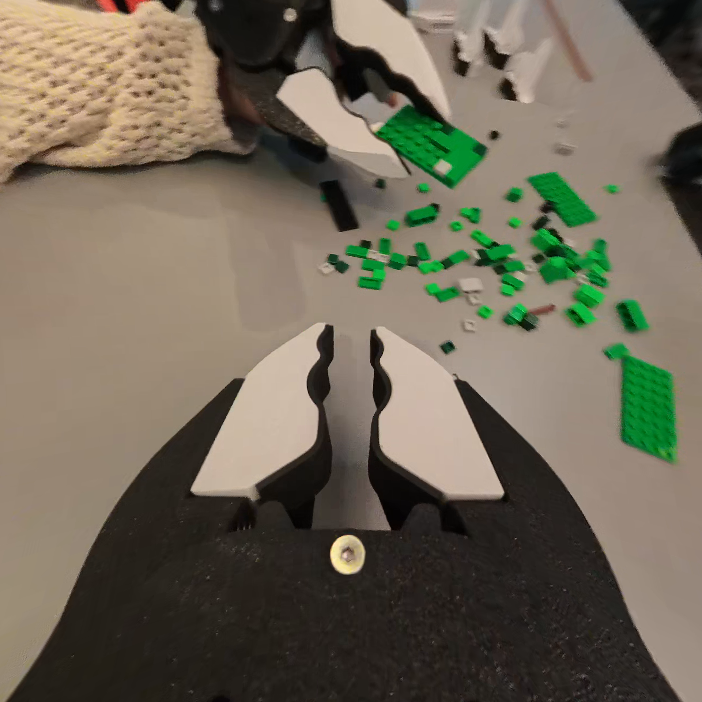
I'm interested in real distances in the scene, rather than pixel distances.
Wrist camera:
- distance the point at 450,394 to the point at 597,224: 0.29 meters.
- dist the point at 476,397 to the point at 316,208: 0.21 meters.
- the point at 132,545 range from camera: 0.05 meters.
